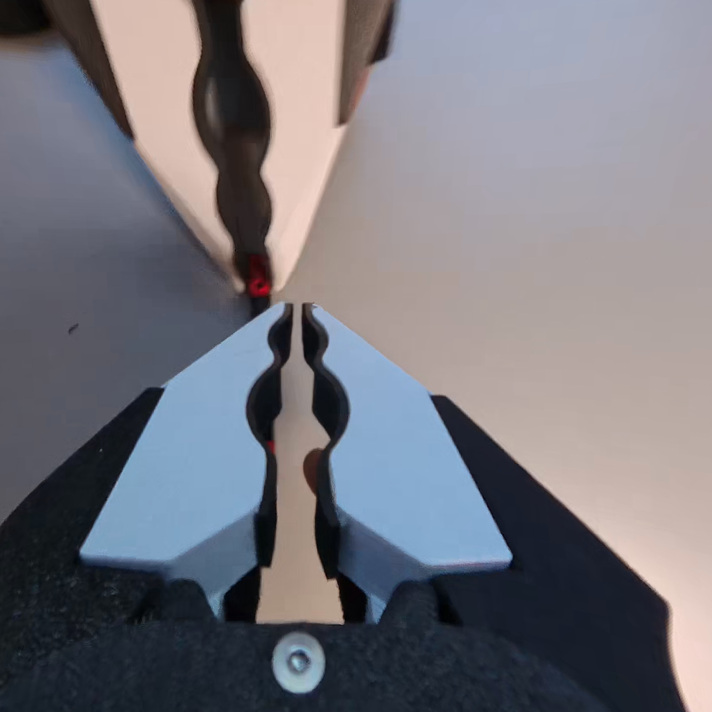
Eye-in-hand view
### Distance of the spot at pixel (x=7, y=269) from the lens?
167 millimetres

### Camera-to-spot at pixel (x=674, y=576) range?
192 millimetres

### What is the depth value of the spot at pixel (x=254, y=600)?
173 millimetres

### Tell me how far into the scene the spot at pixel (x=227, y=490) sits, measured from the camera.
72 millimetres

